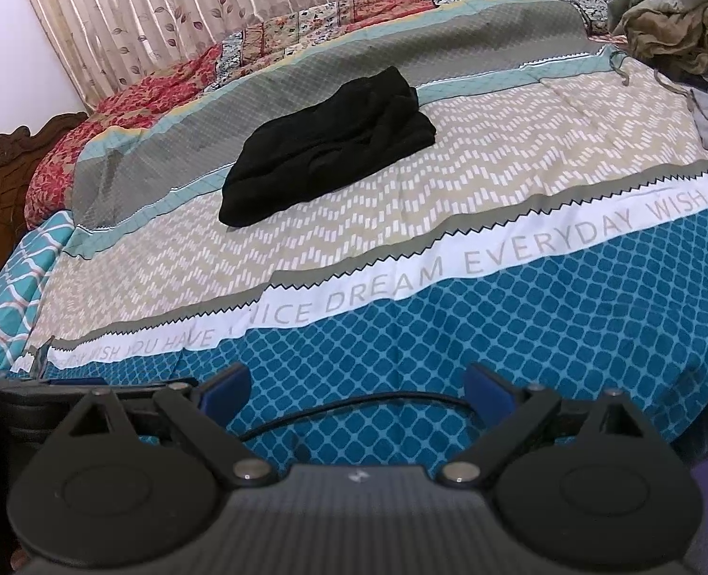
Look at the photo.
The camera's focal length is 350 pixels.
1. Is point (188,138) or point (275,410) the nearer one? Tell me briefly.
Point (275,410), I think.
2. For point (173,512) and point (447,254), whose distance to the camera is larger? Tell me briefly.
Farther: point (447,254)
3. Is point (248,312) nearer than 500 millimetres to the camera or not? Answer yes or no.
Yes.
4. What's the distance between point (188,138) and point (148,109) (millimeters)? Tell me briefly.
Around 410 millimetres.
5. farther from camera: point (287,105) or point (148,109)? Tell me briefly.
Point (148,109).
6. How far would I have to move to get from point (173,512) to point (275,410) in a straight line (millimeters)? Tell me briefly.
Best guess: 183 millimetres.
